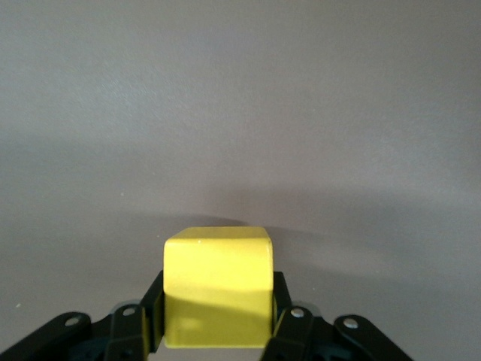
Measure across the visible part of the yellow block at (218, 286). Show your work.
Real span ≈ 5.0 cm
Edges: (164, 286), (272, 286)
Apparent span = 272 - 164 = 108 px
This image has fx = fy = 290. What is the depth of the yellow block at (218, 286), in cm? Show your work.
Distance from the camera = focal length × real span / apparent span = 290 × 5.0 / 108 = 13.4 cm
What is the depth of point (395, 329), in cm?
19.7
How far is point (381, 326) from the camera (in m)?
0.198
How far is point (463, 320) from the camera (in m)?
0.195
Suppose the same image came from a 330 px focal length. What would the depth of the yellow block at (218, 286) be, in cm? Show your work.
Distance from the camera = focal length × real span / apparent span = 330 × 5.0 / 108 = 15.3 cm
